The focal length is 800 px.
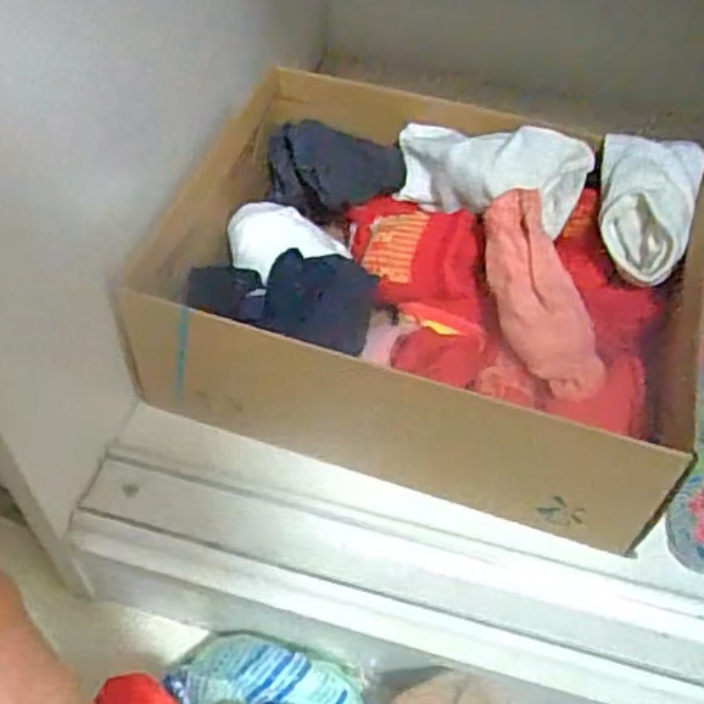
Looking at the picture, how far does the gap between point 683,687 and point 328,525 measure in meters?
0.220

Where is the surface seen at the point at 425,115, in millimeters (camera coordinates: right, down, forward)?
(56, -178, 602)

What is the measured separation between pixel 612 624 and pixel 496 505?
0.310ft

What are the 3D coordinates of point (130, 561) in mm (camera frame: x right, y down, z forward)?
(-135, 127, 483)

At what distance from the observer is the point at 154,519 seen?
19.50 inches

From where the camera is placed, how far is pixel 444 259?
0.551m

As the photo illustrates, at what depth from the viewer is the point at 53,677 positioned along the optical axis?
1.039 feet

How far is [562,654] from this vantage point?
18.06 inches

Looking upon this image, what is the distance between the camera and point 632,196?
21.04 inches

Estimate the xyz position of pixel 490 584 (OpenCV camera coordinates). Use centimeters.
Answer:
(8.3, 13.9, 48.2)

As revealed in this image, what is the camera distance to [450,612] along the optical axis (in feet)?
1.539

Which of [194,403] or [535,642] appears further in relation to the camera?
[194,403]

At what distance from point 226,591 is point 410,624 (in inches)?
4.34

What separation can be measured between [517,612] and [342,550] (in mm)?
109

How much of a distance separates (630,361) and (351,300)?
7.48 inches

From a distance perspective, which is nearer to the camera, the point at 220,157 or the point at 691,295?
the point at 691,295

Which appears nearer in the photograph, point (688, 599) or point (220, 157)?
point (688, 599)

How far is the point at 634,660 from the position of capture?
45.9 cm

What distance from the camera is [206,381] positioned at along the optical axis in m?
0.507

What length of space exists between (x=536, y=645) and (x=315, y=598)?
0.426 ft

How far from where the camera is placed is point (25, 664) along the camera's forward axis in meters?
0.313
